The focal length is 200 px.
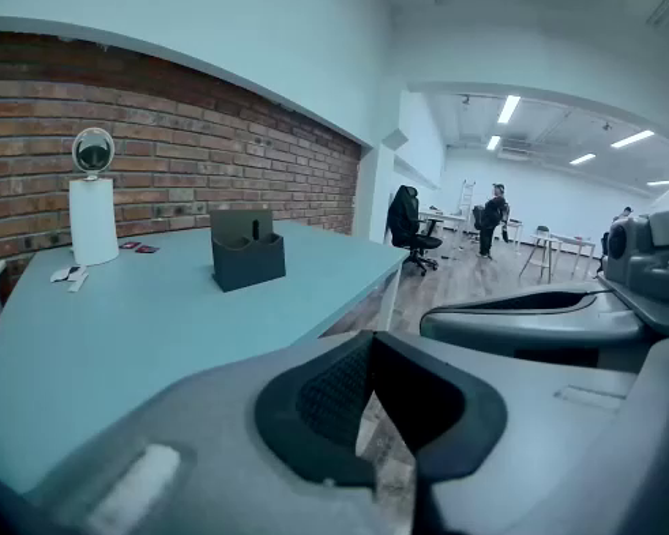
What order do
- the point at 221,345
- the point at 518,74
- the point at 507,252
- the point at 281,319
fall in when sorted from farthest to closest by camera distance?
the point at 507,252 → the point at 518,74 → the point at 281,319 → the point at 221,345

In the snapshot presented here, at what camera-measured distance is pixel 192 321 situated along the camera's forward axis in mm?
314

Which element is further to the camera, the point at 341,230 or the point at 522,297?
the point at 341,230

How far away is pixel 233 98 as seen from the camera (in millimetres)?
708

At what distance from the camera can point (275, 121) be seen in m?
0.933

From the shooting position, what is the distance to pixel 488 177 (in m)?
4.400

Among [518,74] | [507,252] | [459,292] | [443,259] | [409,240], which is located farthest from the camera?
[507,252]

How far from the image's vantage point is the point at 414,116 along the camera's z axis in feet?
7.551

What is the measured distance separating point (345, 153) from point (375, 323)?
1.373 m

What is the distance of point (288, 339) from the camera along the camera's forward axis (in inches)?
12.35

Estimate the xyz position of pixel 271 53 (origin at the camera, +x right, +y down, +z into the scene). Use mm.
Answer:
(-325, -922, 619)

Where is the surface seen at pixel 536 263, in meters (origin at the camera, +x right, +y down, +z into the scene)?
(3.664, 0.062, 2.725)

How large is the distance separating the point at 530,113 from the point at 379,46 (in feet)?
12.699

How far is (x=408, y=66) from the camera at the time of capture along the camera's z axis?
1.258 m

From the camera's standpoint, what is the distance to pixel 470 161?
4501 millimetres

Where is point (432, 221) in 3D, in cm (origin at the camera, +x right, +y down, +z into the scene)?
(136.8, -63.2, 260.4)

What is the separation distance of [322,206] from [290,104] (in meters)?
0.756

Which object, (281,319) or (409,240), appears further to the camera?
(409,240)

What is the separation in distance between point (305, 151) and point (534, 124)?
209.98 inches

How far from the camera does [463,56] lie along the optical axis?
980 mm

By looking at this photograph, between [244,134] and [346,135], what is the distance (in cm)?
82.8

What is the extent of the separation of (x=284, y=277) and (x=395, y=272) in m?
0.504

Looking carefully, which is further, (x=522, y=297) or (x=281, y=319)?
(x=281, y=319)
